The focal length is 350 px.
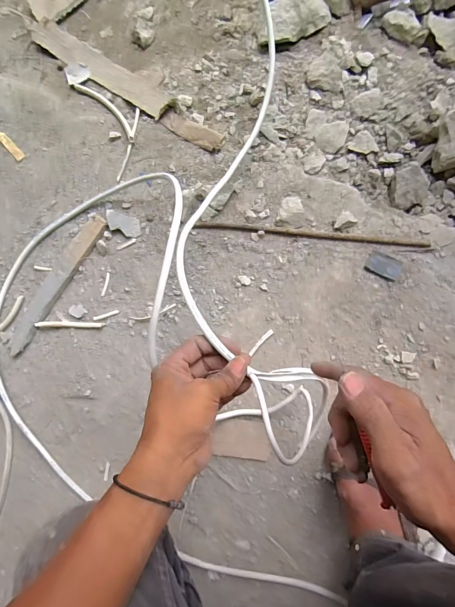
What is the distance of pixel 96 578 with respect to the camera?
0.832 ft

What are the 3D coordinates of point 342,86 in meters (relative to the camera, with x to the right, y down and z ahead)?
(0.183, -0.346, 0.566)

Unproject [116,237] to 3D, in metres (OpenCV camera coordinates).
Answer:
(-0.179, -0.108, 0.576)

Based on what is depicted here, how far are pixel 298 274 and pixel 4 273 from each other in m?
0.49

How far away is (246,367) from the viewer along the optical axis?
0.35 meters

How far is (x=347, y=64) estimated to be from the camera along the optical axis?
0.56m

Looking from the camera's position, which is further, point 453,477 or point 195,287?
point 195,287

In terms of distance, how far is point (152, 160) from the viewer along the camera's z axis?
58.0 centimetres

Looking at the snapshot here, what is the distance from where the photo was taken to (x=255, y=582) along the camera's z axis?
1.744 ft

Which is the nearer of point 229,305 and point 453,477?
point 453,477

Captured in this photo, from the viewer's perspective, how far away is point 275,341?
1.811ft

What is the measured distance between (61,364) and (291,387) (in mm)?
372

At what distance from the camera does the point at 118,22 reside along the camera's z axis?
0.62m

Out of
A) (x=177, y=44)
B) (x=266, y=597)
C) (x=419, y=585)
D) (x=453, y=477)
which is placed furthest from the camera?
(x=177, y=44)

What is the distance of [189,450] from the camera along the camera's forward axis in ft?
0.97

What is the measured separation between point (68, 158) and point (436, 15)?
642mm

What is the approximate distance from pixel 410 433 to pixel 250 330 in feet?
1.05

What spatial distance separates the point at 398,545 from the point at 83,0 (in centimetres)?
95.5

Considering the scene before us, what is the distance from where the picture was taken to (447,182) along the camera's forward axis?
562mm

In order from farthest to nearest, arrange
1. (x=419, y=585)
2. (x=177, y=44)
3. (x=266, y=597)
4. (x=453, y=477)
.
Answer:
(x=177, y=44) > (x=266, y=597) > (x=419, y=585) > (x=453, y=477)

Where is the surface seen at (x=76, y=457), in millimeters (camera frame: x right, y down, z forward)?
(-245, 249, 574)

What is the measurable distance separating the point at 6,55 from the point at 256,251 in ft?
1.87
